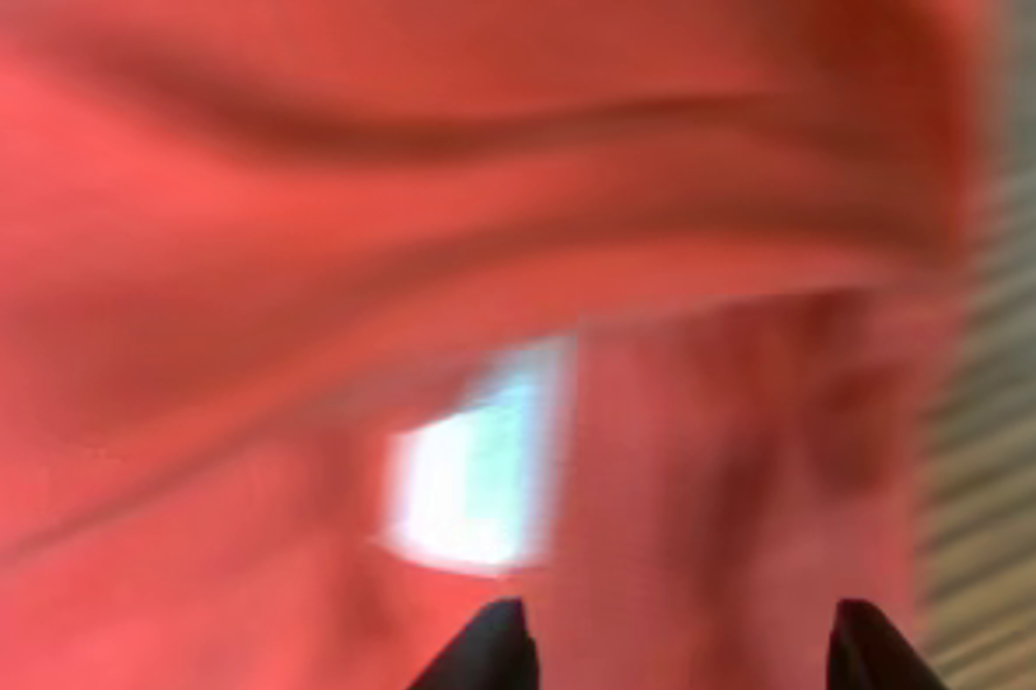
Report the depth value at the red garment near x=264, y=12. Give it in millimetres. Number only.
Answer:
157
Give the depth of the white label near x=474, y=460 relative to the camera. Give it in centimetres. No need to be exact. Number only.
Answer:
17
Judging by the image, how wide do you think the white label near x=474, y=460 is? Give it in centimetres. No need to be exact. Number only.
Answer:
2
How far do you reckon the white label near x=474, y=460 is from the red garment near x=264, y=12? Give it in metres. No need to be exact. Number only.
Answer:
0.07
